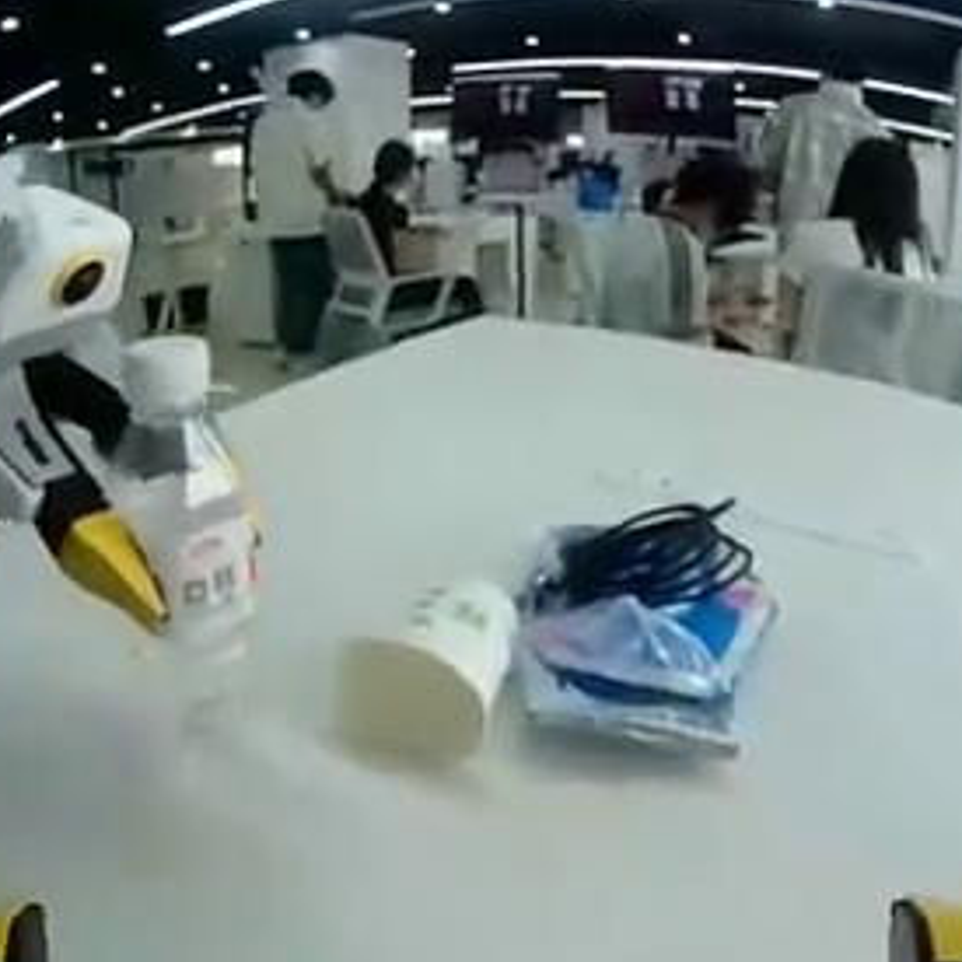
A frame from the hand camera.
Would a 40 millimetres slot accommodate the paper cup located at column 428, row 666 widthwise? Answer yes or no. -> No.
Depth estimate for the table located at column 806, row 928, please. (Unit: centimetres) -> Approximately 25.0 centimetres.
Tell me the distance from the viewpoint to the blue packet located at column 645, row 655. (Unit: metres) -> Approximately 0.362 metres.
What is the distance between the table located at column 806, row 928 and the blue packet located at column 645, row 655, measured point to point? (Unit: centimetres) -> Approximately 15.8 centimetres.
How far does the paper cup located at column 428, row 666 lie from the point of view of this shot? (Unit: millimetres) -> Approximately 321 millimetres.
